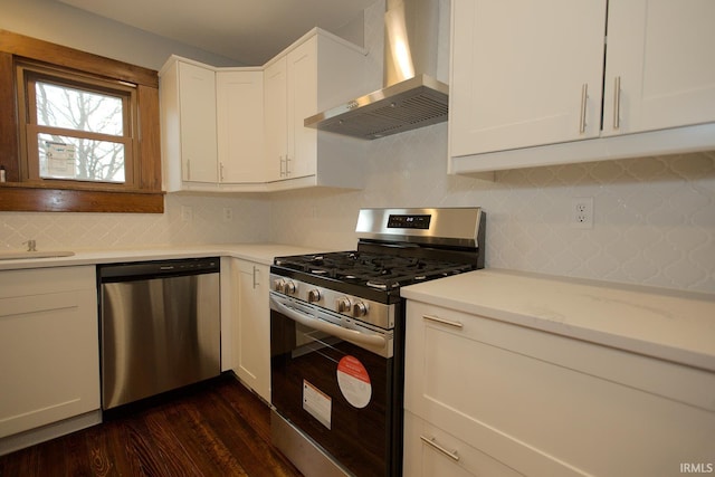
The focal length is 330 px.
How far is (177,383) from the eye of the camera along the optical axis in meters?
2.05

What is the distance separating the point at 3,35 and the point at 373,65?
2.18 meters

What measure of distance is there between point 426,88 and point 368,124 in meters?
0.57

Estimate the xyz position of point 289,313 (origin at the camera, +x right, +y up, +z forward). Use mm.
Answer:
(-309, -342, 1509)

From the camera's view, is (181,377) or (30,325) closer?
(30,325)

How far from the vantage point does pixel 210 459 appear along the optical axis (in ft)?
5.20

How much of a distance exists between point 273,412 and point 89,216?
184 centimetres

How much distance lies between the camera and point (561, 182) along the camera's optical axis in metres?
1.33

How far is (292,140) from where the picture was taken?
2164 millimetres

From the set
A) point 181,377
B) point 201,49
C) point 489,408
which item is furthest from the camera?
point 201,49

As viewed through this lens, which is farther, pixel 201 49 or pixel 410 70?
pixel 201 49

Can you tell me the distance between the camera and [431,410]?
1.06 metres

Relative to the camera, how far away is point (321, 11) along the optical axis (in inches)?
86.0

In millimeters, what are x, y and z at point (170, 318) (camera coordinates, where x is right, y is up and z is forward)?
(-1135, -488, 2002)

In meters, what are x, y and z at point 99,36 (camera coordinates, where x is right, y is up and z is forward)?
(-1.75, 1.38, 2.25)

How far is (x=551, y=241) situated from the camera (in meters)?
1.37

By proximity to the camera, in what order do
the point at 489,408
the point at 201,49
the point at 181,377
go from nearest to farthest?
the point at 489,408 → the point at 181,377 → the point at 201,49

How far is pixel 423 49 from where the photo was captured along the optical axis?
168 cm

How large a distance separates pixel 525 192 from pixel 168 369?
2.21 meters

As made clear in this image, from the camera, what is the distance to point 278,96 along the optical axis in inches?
89.0

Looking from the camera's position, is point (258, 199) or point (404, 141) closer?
point (404, 141)

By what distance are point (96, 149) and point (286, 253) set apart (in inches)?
60.5

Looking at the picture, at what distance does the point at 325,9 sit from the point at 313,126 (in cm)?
92
